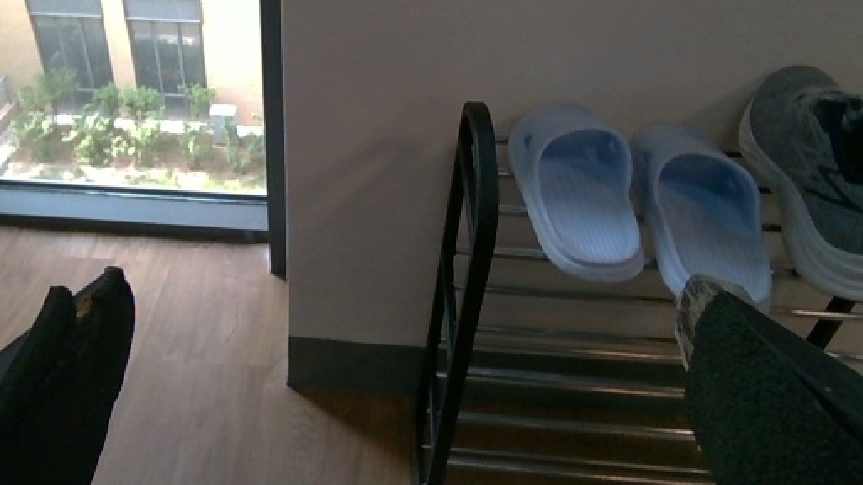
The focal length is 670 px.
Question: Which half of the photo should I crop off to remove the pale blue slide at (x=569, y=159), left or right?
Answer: right

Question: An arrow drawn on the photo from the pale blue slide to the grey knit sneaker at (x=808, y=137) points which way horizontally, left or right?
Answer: right

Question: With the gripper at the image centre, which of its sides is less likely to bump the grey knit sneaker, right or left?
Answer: left

